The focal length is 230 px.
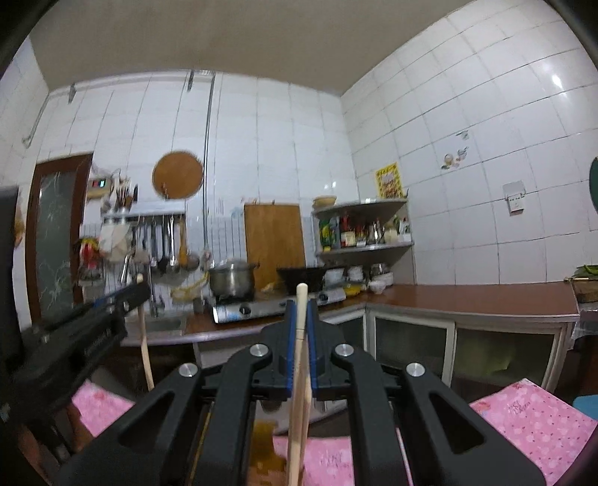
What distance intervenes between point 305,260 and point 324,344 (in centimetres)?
166.1

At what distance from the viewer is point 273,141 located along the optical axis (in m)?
1.73

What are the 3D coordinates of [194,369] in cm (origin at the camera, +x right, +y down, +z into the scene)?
(-3.6, 4.3, 6.5)

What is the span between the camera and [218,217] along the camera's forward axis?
4.853 feet

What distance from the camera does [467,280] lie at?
3.810 feet

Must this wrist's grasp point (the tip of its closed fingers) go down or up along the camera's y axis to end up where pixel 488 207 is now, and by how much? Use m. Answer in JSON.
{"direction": "up", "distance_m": 0.261}

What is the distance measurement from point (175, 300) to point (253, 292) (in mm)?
536

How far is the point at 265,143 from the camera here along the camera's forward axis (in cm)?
169.1

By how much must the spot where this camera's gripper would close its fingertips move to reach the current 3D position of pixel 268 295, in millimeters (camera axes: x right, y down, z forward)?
(-165, 233, 1085)

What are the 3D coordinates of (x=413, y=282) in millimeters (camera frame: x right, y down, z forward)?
(848, 274, 1558)

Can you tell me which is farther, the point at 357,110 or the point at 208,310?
the point at 357,110

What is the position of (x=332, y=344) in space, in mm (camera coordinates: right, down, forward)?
(13, 39, 84)

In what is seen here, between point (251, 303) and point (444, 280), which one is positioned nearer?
point (251, 303)

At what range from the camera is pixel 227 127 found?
1554 millimetres

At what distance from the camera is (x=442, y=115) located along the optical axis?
1180mm

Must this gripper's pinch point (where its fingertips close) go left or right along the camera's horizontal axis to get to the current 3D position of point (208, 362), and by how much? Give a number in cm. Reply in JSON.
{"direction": "left", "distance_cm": 40.1}

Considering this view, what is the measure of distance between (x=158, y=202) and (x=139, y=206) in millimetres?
130

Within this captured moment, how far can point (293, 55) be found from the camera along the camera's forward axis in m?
1.49

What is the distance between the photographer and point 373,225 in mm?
1573

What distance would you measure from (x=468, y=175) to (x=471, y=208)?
0.21 m

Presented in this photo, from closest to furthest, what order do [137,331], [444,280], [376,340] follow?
[137,331] < [376,340] < [444,280]

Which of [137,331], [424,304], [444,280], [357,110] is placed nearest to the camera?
[137,331]

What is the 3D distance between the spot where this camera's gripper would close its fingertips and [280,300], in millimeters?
991

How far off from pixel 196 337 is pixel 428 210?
5.178 feet

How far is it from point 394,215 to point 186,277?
1548mm

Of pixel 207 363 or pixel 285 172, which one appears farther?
pixel 285 172

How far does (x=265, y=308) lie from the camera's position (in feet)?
3.41
